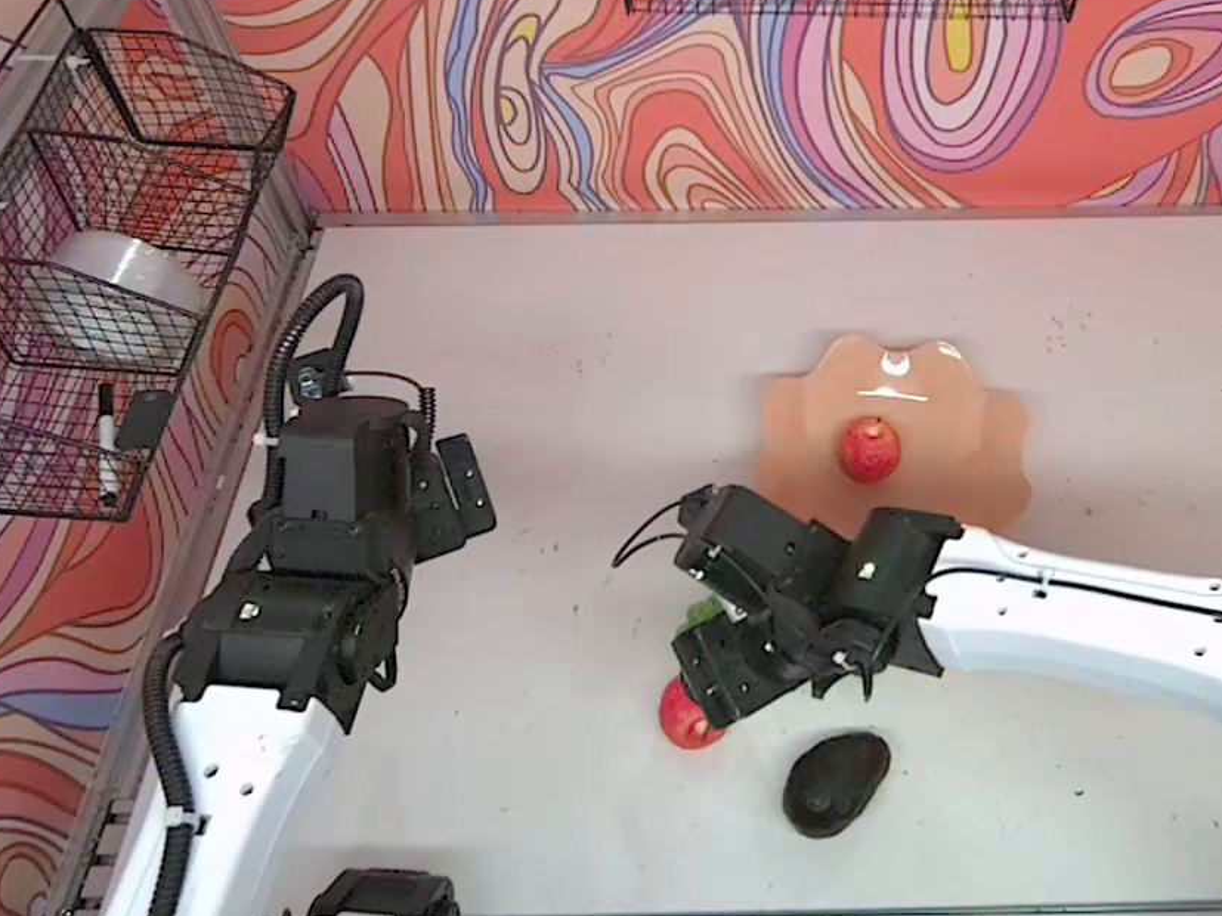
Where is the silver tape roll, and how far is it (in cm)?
(121, 275), 75.1 cm
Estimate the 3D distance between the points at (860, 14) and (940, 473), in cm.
47.1
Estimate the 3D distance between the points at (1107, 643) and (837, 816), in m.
0.37
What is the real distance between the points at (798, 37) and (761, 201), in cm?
22.5
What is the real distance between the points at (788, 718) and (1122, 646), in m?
0.43
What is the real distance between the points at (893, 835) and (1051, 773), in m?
0.14
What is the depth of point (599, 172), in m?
1.23
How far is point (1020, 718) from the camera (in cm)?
88.0
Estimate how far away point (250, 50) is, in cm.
110.0
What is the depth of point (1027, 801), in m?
0.84
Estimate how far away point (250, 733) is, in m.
0.47
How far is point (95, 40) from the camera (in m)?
0.83
